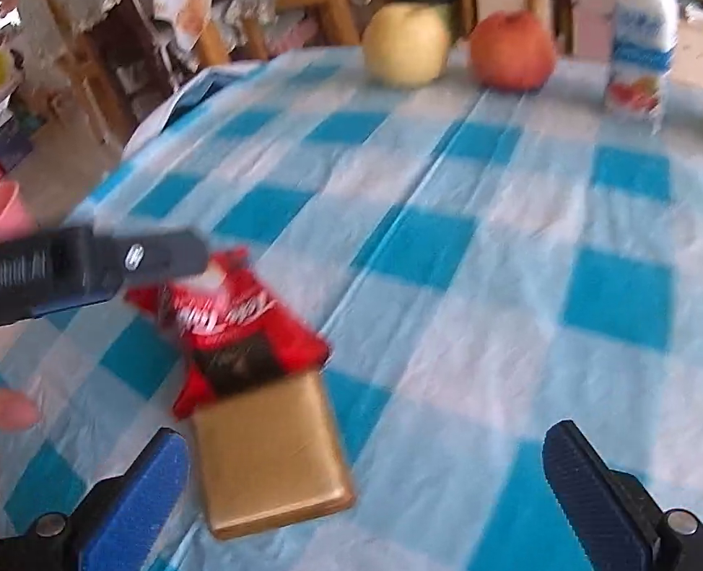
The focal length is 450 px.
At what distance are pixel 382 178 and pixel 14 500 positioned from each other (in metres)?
0.312

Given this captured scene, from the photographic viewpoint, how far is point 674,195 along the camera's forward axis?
0.222m

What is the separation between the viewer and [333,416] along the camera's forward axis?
18.2 centimetres

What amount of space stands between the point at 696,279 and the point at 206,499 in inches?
10.13

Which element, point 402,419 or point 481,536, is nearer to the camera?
point 481,536

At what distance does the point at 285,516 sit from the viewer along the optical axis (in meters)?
0.148

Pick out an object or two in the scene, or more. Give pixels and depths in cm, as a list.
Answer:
- wrapper [227,325]: 19.7 cm

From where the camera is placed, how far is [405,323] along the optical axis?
0.206m

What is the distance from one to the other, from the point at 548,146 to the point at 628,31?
0.114m

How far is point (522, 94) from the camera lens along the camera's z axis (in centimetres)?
33.7

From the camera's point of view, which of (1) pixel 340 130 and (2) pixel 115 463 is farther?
(1) pixel 340 130

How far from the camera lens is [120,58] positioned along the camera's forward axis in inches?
53.48

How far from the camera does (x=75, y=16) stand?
1.111m

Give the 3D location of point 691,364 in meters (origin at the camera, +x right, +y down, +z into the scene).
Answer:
(0.152, 0.033, 0.153)

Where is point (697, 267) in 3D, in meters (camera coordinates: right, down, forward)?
(0.185, -0.012, 0.184)

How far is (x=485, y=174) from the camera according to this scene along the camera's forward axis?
270 millimetres

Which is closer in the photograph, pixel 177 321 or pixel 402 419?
pixel 402 419

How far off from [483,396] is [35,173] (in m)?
2.852
